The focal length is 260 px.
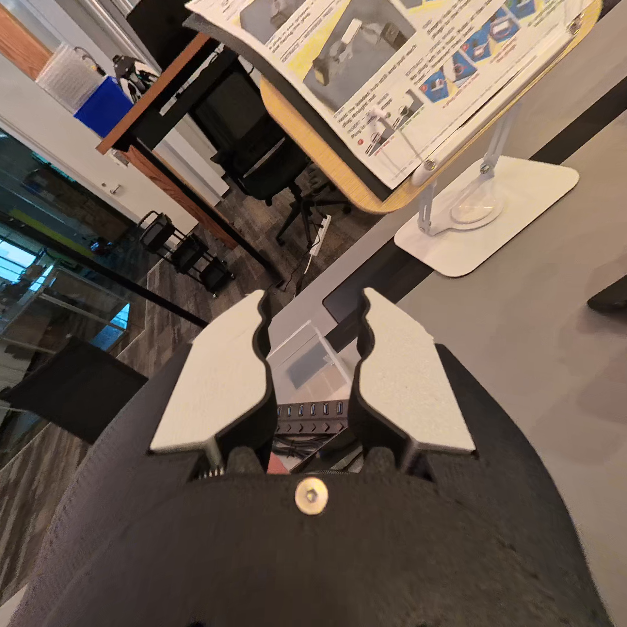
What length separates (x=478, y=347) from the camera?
33.5cm

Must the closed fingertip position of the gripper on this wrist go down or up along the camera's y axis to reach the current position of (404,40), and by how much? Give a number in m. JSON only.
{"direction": "up", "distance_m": 0.291}

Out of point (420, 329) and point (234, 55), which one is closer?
point (420, 329)

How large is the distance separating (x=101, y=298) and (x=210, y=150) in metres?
2.427

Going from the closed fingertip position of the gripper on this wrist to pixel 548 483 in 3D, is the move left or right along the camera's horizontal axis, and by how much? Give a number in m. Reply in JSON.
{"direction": "right", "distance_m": 0.048}

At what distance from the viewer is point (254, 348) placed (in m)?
0.089

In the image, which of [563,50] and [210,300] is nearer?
[563,50]

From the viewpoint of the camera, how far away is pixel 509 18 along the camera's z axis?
28.0 cm

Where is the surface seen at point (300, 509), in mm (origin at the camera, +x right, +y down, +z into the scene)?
(-2, 36, 48)

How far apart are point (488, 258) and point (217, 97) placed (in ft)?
6.464

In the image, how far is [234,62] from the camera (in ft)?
5.231

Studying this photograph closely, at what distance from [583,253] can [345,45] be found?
373 millimetres

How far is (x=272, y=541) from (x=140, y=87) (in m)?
1.579

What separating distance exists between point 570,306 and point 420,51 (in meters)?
0.333

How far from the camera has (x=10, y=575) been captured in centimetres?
203.7

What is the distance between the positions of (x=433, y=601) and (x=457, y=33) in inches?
17.60

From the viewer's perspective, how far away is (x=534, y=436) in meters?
0.268

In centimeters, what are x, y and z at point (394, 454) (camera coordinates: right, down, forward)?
(2.0, 3.5, 6.5)

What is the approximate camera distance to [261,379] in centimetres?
7.8

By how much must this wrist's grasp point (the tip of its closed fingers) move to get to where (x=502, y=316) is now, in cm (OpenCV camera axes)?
(24.2, 1.4, 19.5)

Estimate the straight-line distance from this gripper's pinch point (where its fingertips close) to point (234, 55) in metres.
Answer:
1.503

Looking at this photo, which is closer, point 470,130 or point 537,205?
point 470,130

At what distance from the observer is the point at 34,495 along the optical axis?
2446 millimetres

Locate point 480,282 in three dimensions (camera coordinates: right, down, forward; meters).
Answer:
(0.237, -0.044, 0.374)

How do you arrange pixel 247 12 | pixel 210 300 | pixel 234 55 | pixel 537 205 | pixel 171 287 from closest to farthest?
pixel 247 12
pixel 537 205
pixel 234 55
pixel 210 300
pixel 171 287

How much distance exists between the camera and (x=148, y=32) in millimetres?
1095

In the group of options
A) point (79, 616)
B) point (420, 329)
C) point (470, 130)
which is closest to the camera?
point (79, 616)
